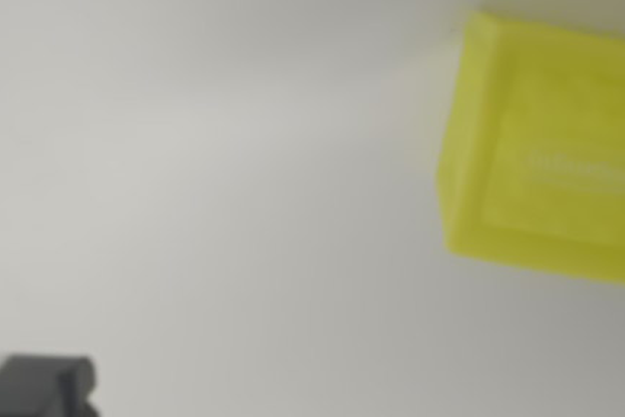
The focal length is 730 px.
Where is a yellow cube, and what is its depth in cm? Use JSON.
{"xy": [579, 132], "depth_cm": 16.3}
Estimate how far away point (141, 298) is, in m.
0.234
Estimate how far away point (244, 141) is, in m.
0.218
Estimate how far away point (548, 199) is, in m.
0.168
